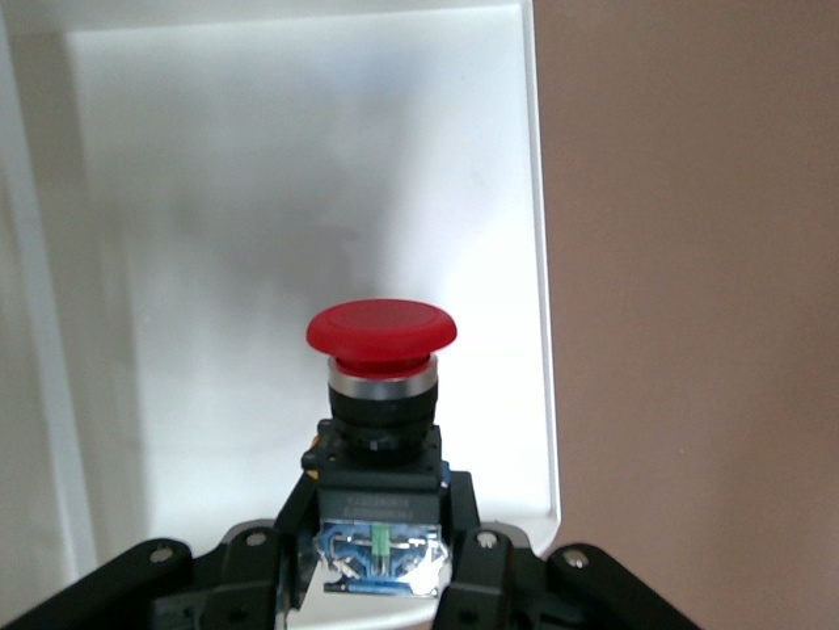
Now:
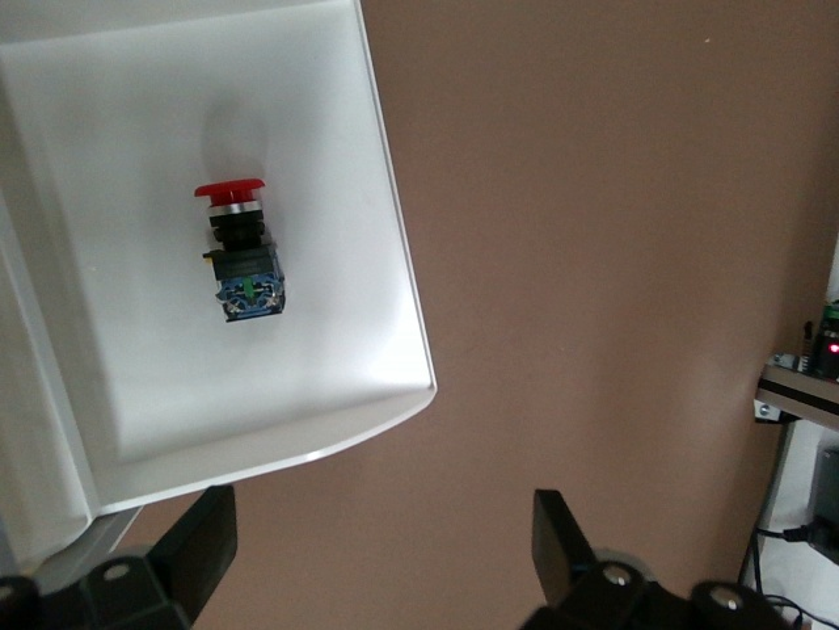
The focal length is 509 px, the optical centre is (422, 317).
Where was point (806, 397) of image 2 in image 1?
out of view
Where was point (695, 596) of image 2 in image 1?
on the gripper
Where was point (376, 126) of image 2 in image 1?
[524, 174]
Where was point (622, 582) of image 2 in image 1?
on the gripper
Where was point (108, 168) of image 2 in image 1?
[185, 190]
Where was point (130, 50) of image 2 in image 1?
[235, 49]
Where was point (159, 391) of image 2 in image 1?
[204, 472]
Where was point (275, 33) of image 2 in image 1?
[415, 45]
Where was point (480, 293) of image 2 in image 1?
[587, 374]
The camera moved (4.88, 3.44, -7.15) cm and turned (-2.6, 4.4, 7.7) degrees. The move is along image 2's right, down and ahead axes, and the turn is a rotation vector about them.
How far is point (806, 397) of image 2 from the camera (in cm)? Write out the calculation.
In image 1: out of view, so can't triangulate
Estimated depth ≈ 50.1 cm
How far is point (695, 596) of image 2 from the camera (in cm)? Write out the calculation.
In image 1: it moves with the camera, so can't triangulate
Estimated depth ≈ 9.7 cm
